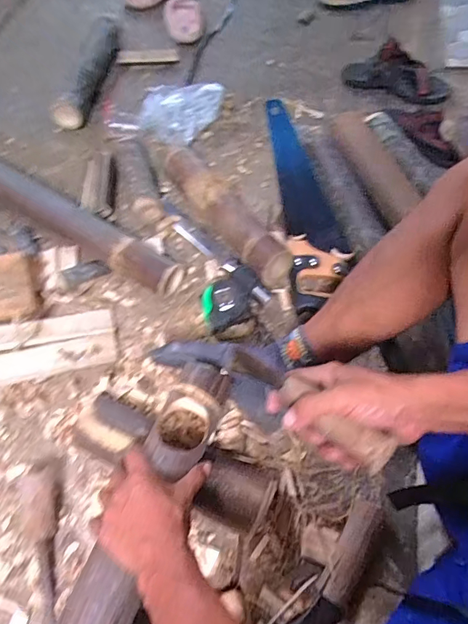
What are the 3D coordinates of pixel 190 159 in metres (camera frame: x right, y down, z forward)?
(-0.082, -0.289, 0.778)

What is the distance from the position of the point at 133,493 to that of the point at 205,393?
0.147 meters

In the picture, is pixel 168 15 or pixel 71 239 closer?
pixel 71 239

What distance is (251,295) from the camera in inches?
27.68

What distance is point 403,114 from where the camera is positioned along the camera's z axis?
0.911 m

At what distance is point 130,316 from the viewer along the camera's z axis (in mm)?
695

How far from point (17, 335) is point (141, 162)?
40.6 cm

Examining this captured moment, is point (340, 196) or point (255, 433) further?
point (340, 196)

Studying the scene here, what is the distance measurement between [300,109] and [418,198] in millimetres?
385

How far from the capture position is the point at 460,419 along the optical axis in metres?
0.356

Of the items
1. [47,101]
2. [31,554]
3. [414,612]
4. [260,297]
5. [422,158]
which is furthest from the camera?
[47,101]

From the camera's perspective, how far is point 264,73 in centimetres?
105.0

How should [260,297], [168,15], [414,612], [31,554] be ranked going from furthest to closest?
[168,15] → [260,297] → [31,554] → [414,612]

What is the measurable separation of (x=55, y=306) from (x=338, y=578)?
56.9 centimetres

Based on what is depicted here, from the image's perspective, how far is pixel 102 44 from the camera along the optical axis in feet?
3.111

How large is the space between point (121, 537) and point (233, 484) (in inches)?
6.31

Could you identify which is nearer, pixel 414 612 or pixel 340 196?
pixel 414 612

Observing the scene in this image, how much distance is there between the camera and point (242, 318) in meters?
0.675

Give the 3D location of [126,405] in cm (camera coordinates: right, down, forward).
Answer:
(-16.4, 14.2, 62.5)

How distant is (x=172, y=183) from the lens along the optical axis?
2.754 feet

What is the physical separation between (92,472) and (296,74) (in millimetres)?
1009

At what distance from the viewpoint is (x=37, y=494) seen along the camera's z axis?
1.709ft

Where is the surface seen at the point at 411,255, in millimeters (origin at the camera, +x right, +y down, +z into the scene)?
(207, -65, 480)
